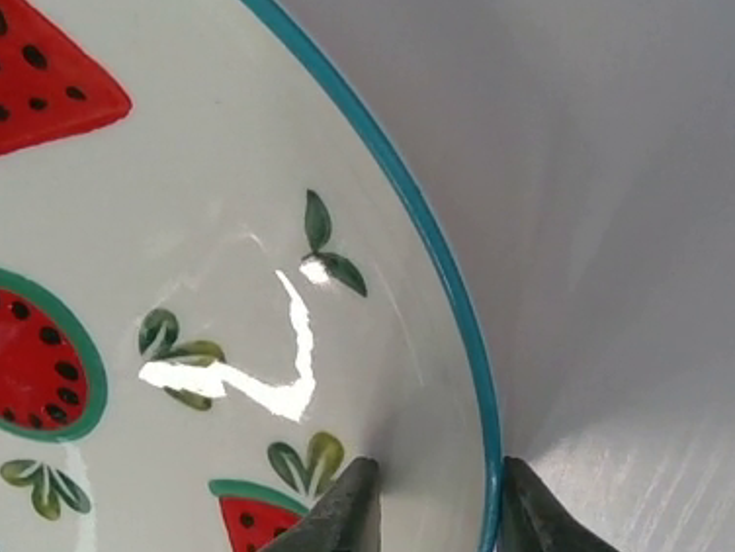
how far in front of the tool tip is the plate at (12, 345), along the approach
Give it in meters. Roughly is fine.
Still 0.02 meters.
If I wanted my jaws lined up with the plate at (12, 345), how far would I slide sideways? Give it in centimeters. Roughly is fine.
For the plate at (12, 345): 9 centimeters left.
